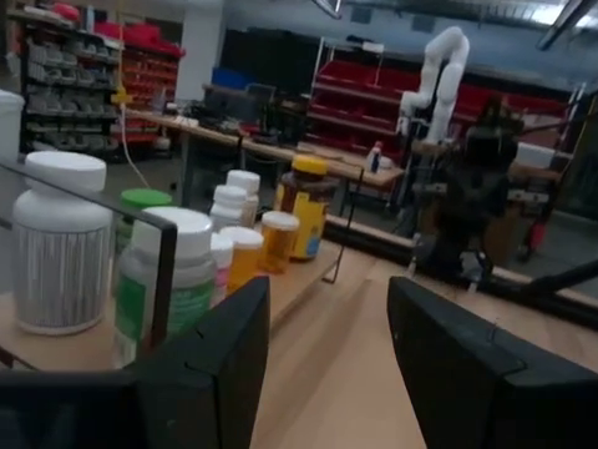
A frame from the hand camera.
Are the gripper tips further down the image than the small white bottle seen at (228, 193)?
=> yes
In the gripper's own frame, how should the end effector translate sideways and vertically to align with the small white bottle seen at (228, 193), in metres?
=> 0.097 metres to the left and 0.073 metres down
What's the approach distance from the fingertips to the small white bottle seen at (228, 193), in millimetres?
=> 380 millimetres
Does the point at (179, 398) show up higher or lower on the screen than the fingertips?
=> lower
